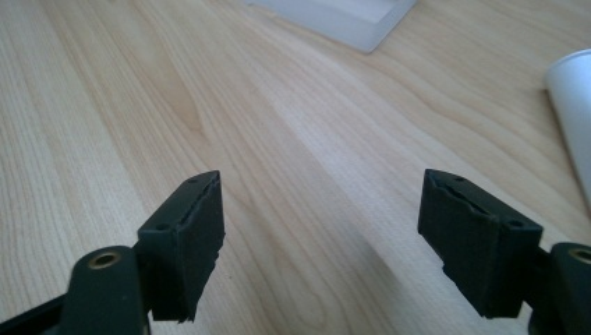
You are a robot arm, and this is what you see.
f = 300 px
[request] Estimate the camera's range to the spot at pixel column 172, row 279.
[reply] 6.6 cm
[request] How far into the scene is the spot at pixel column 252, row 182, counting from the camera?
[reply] 13.8 cm
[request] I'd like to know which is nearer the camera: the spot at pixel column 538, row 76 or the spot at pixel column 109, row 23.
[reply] The spot at pixel column 538, row 76
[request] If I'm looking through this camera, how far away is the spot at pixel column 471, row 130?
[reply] 15.2 cm
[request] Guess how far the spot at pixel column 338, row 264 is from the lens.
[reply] 11.9 cm
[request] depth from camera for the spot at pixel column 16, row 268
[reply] 12.0 cm
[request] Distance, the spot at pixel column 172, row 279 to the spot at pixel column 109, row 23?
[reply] 20.6 cm
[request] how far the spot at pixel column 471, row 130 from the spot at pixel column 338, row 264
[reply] 9.8 cm
